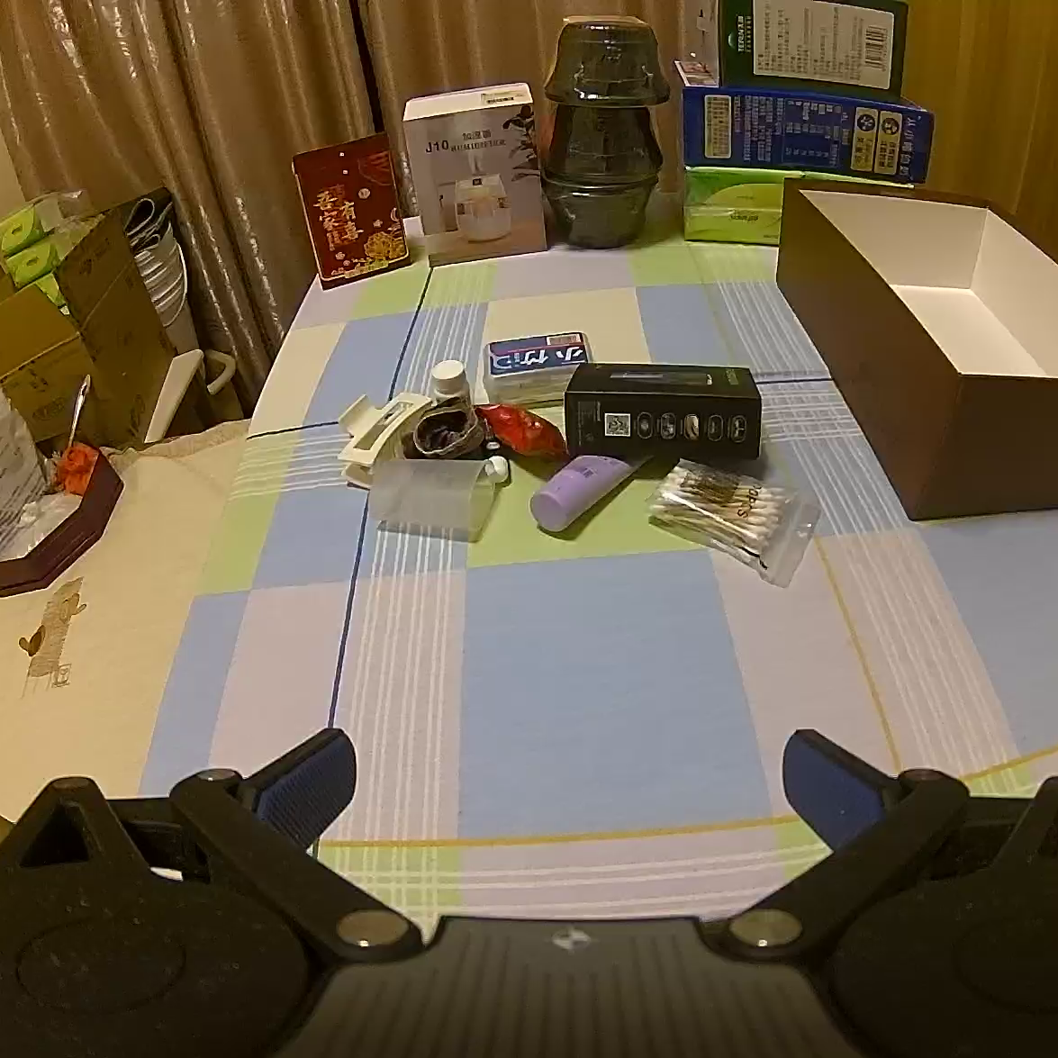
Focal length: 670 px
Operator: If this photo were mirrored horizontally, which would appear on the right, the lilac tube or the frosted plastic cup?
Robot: The frosted plastic cup.
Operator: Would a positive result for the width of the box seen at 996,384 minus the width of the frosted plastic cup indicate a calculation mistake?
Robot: No.
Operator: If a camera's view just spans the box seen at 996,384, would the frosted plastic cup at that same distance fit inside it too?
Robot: Yes.
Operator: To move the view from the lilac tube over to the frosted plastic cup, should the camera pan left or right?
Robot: Left.
